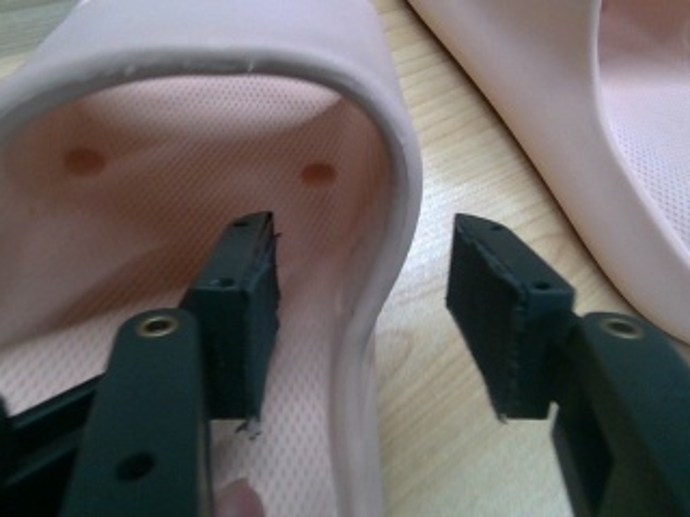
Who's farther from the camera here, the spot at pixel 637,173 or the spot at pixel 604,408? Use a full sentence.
Depth comparison of the spot at pixel 637,173 and the spot at pixel 604,408: the farther is the spot at pixel 637,173.

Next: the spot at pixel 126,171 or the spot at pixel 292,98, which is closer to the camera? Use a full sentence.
Between the spot at pixel 126,171 and the spot at pixel 292,98, the one closer to the camera is the spot at pixel 126,171.

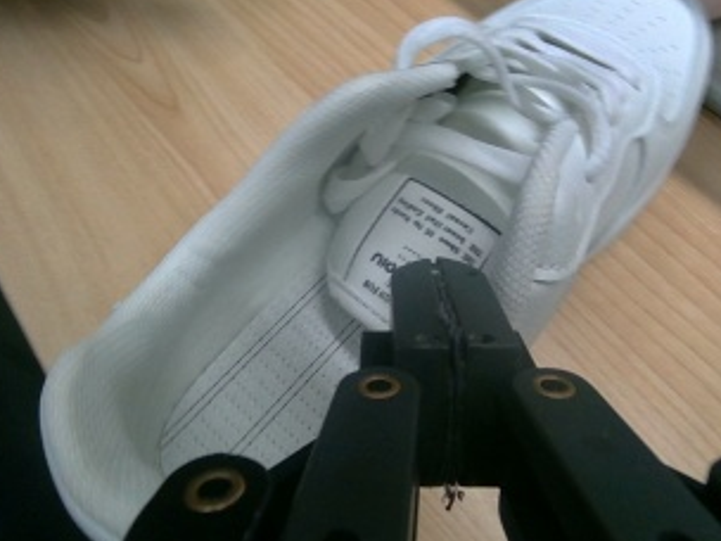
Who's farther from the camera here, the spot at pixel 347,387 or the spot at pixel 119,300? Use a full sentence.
Depth comparison of the spot at pixel 347,387 and the spot at pixel 119,300: the farther is the spot at pixel 119,300.

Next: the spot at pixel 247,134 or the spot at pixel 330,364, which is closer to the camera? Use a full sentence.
Between the spot at pixel 247,134 and the spot at pixel 330,364, the one closer to the camera is the spot at pixel 330,364.

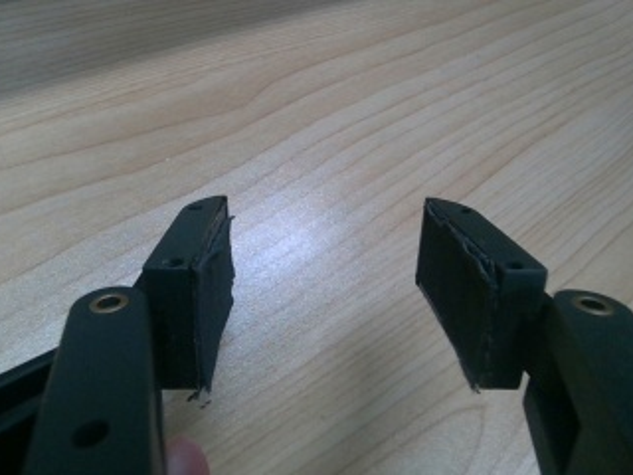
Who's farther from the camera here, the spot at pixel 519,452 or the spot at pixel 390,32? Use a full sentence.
Depth comparison of the spot at pixel 519,452 and the spot at pixel 390,32: the farther is the spot at pixel 390,32.

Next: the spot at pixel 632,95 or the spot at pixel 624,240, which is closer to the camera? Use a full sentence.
Between the spot at pixel 632,95 and the spot at pixel 624,240, the one closer to the camera is the spot at pixel 624,240.

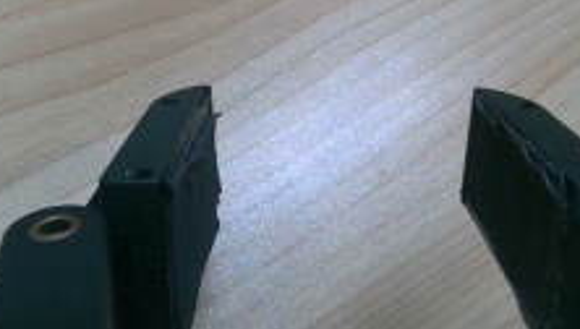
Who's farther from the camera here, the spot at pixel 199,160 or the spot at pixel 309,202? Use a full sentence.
Depth comparison of the spot at pixel 199,160 and the spot at pixel 309,202: the farther is the spot at pixel 309,202.

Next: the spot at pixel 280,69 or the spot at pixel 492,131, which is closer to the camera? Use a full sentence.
Between the spot at pixel 280,69 and the spot at pixel 492,131, the one closer to the camera is the spot at pixel 492,131.

